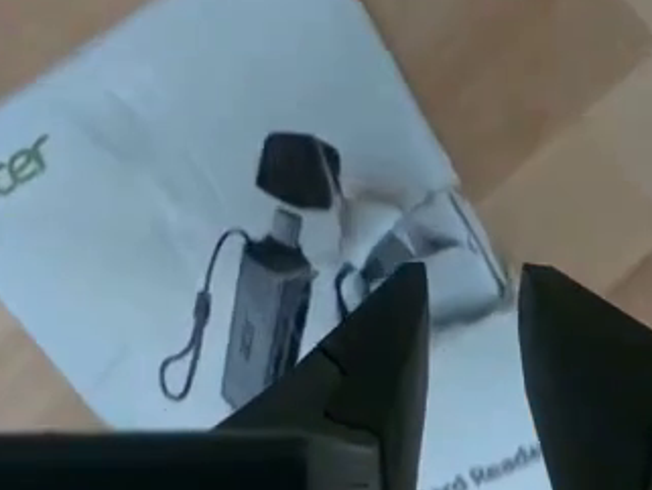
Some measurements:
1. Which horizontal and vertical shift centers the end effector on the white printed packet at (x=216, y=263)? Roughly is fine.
The move is 2 inches left and 0 inches up.
